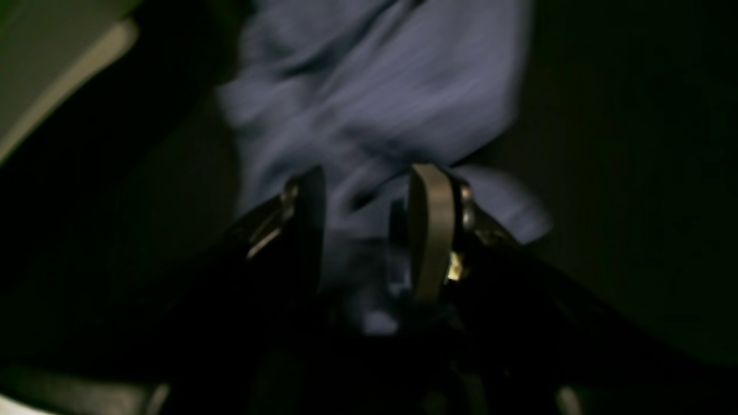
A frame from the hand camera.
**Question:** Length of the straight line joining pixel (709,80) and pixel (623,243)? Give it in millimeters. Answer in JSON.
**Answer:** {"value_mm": 115}

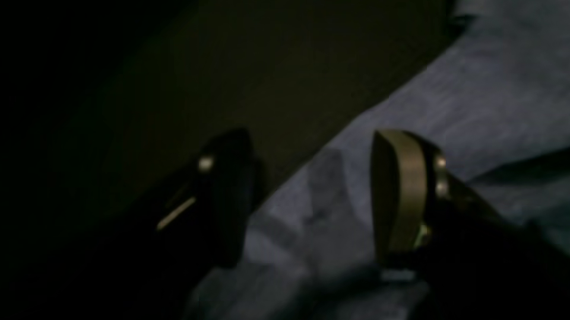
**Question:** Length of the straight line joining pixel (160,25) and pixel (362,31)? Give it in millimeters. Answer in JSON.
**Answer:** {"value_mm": 134}

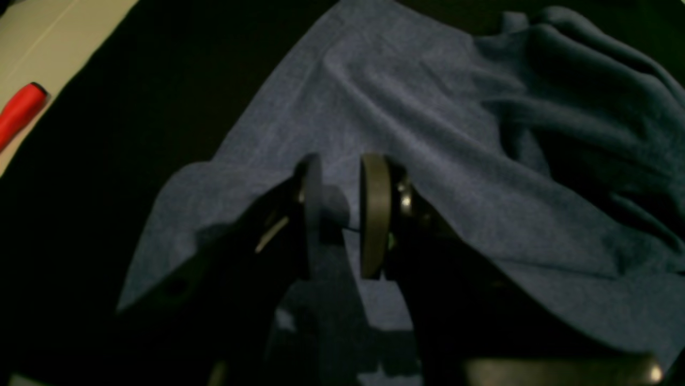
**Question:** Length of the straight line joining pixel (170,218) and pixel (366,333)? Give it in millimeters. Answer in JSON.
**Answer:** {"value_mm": 125}

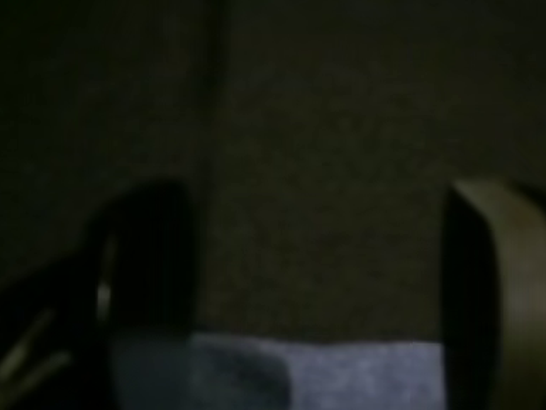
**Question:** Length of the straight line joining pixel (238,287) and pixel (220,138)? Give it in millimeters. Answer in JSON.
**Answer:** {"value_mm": 49}

